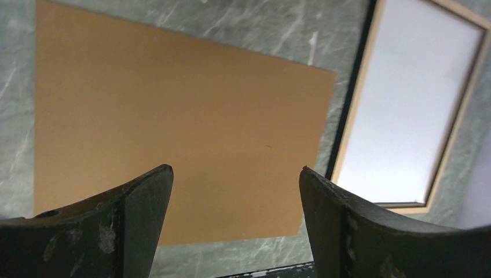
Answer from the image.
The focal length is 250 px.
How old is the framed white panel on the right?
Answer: Can't tell its age from the photo.
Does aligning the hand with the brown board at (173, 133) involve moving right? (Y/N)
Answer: N
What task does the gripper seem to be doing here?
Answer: Not certain, but the open gripper over a flat board beside a frame suggests it may be about to pick up or place one of them.
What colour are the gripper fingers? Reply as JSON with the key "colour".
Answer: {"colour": "black"}
